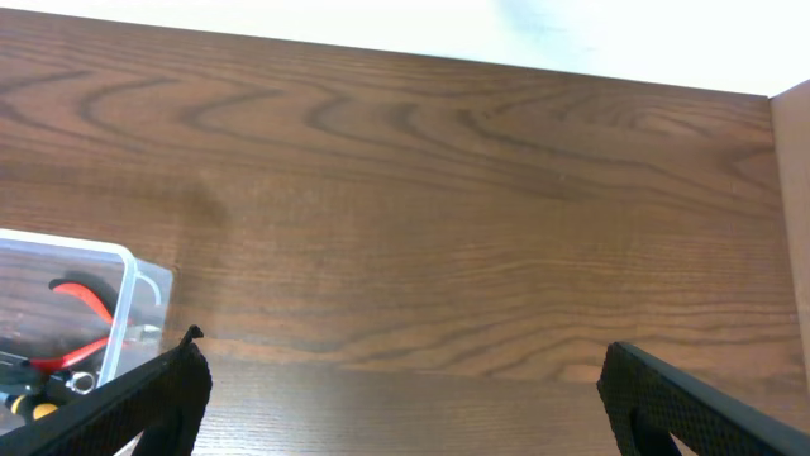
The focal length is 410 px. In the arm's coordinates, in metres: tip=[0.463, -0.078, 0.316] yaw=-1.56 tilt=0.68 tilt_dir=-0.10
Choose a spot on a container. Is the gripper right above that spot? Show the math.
Container: at (52, 324)
Going straight down, the gripper lands at: (373, 341)
Offset right in the image ≈ -0.307 m
Offset up in the image ≈ 0.010 m
Image right, in the arm's axes = (cos(yaw), sin(yaw)) = (cos(-1.56), sin(-1.56)) = (0.011, -1.000)
Image up, in the arm's axes = (-sin(yaw), cos(yaw)) = (1.000, 0.011)
Move = offset right * image right + offset up * image up = -0.307 * (0.011, -1.000) + 0.010 * (1.000, 0.011) = (0.007, 0.307) m
Target = tip + move = (0.463, -0.078) + (0.007, 0.307) = (0.470, 0.229) m
Distance to move = sqrt(0.007^2 + 0.307^2) = 0.307 m
Lined up (within 0.02 m)? 0.307 >= 0.02, so no
